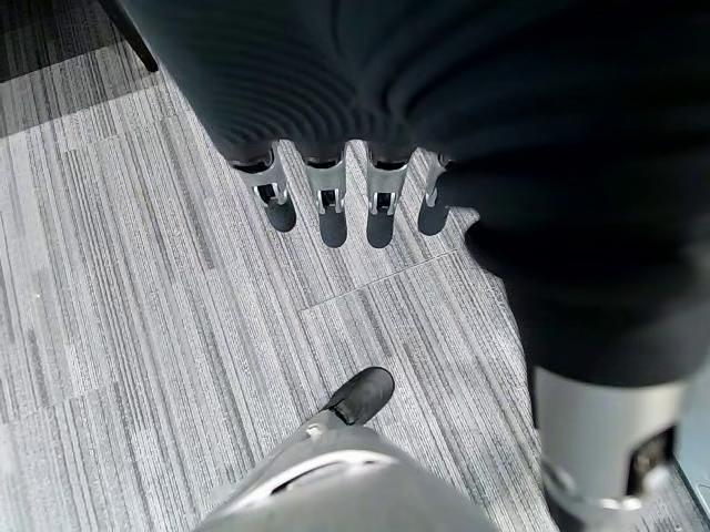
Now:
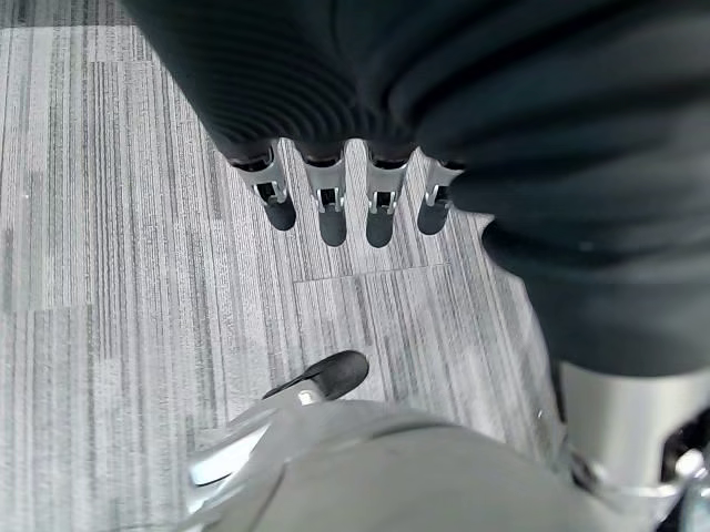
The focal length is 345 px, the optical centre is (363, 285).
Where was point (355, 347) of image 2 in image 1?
[375, 362]
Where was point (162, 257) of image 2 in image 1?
[169, 320]
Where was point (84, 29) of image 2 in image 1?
[51, 123]
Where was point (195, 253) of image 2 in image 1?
[198, 307]
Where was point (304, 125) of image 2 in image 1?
on the gripper
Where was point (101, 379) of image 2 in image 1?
[141, 450]
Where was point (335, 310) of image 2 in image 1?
[346, 329]
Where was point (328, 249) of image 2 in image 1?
[326, 267]
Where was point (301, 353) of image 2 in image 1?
[321, 380]
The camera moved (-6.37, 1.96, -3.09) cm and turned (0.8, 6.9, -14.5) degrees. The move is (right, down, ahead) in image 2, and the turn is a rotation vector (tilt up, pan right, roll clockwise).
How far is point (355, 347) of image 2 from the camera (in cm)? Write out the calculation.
Match in image 1: (375, 362)
Lens distortion: small
Without the rotation = (375, 362) rotated by (-0.8, -6.9, 14.5) degrees = (313, 363)
Disparity in x = 313 - 355 = -42 px
Pixels from centre = 313 - 363 = -50 px
Depth = (focal length × move right - pixels from centre × move ahead) / disparity = (345 × (-6.37) - (-50) × (-3.09)) / (-42) = (-2197.65 - 154.5) / (-42) = -2352.15 / (-42) = 56.0 cm
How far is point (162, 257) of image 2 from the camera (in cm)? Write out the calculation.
Match in image 1: (169, 320)
Lens distortion: small
Without the rotation = (169, 320) rotated by (-0.8, -6.9, 14.5) degrees = (107, 269)
Disparity in x = 107 - 162 = -55 px
Pixels from centre = 107 - 363 = -256 px
Depth = (focal length × move right - pixels from centre × move ahead) / disparity = (345 × (-6.37) - (-256) × (-3.09)) / (-55) = (-2197.65 - 791.04) / (-55) = -2988.69 / (-55) = 54.3 cm
